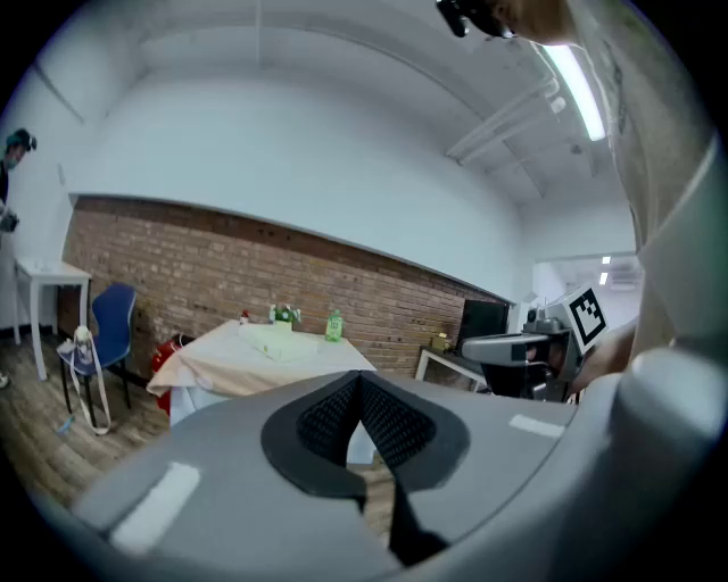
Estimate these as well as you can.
Operator: I need to know: is point (x=474, y=147) nearer the camera than the folder at (x=281, y=338) is?
Robot: no
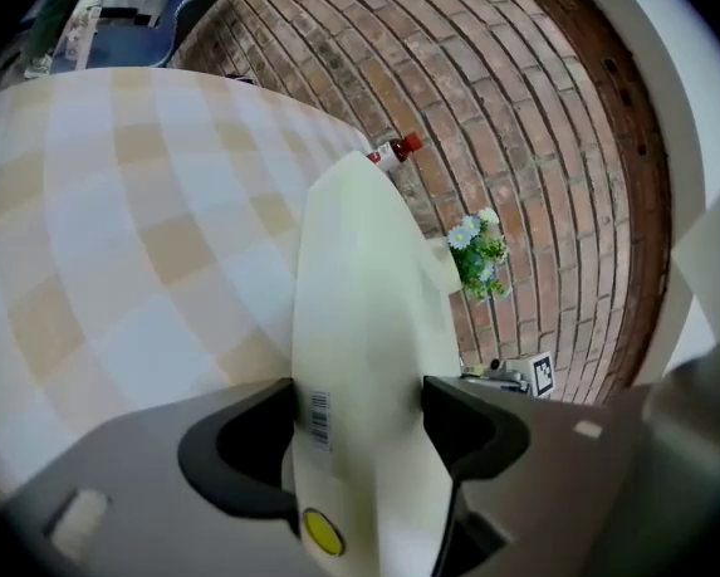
Operator: I need to know: is the red-capped bottle at (x=396, y=153) nearer the camera than the barcode at (x=317, y=417) is?
Robot: no
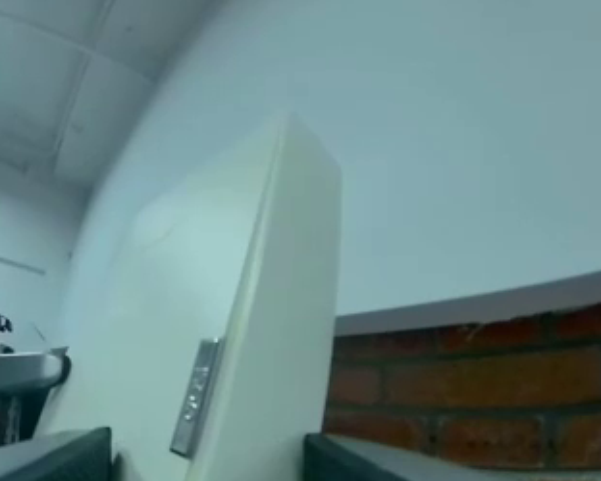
Operator: I need to know: is the folder at (x=203, y=470) nearer the camera than point (x=10, y=164) is?
Robot: yes
